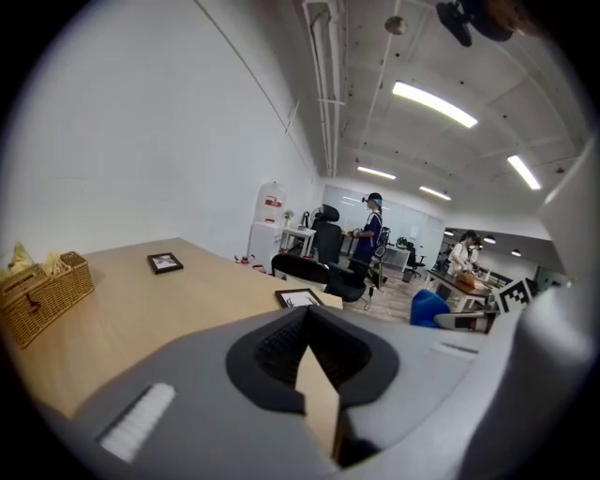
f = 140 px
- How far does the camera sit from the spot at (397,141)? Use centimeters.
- Approximately 317.7 cm.
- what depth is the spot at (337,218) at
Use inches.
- Approximately 66.2 in.
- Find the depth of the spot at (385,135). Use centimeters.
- Approximately 316.8 cm.
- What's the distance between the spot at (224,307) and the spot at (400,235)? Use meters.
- Approximately 5.685 m.
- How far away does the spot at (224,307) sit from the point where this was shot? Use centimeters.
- Approximately 35.6 cm.
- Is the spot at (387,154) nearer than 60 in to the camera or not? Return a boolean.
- False
